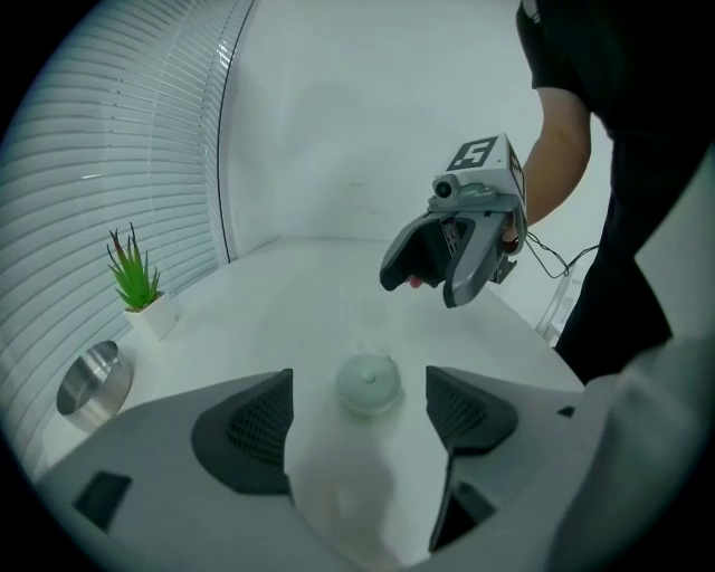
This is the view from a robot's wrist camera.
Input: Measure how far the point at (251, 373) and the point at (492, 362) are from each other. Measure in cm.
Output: 25.9
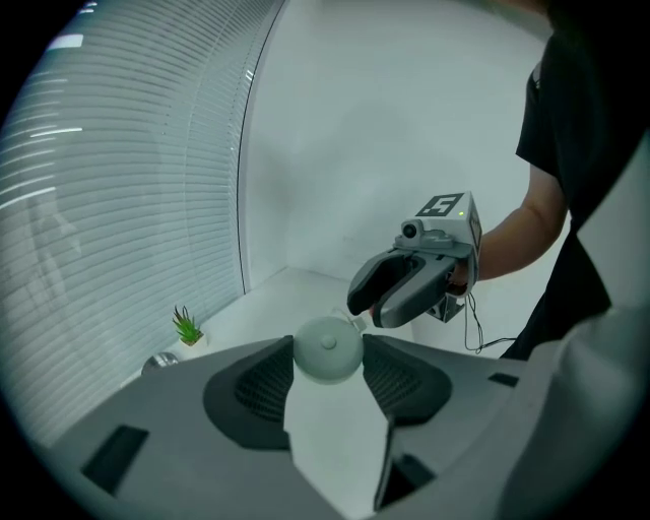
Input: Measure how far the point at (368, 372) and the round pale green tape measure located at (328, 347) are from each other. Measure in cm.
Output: 3.0
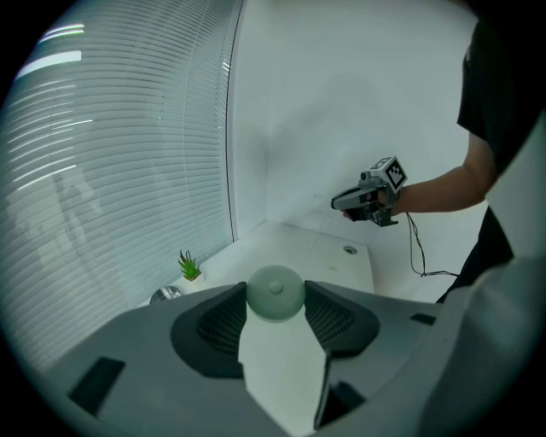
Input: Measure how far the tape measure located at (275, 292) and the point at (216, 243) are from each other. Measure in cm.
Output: 51.9
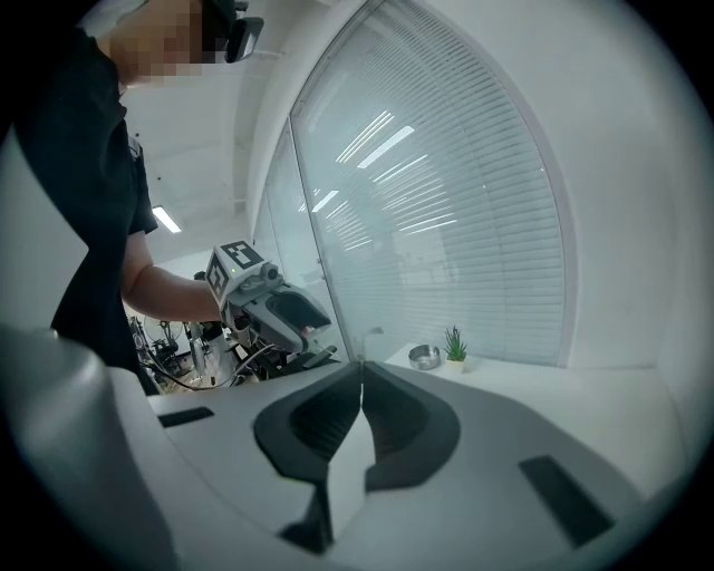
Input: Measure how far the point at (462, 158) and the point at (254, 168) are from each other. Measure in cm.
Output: 299.4
